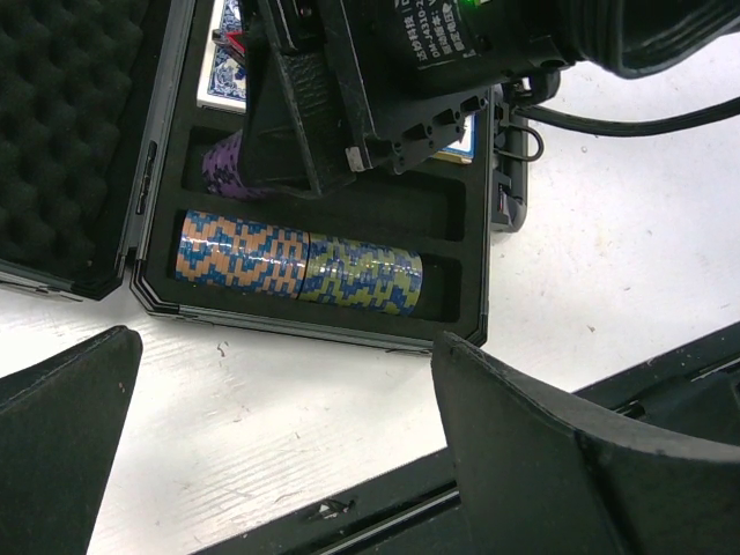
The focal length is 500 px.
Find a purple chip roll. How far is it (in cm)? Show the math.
Position in the image: (219, 164)
Edges: (216, 143), (242, 199)
Size in the image = √((242 - 216)² + (199 - 143)²) = 62 px
Actual size ≈ 3.5 cm
Distance = focal length × actual size / size in the image = 500 × 3.5 / 62 = 28.2 cm
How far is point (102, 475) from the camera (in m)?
0.12
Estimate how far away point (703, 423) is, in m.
0.39
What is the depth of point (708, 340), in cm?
40.6
